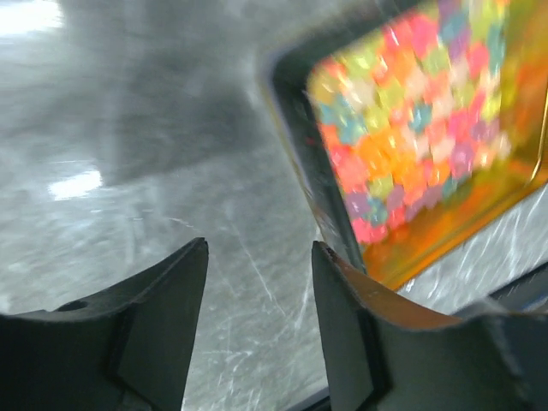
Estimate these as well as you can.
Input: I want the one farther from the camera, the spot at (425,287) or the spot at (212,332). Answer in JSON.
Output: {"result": "spot at (425,287)"}
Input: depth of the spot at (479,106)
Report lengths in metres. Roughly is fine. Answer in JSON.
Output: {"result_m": 0.25}
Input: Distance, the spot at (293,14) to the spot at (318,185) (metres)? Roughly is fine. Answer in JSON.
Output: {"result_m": 0.09}
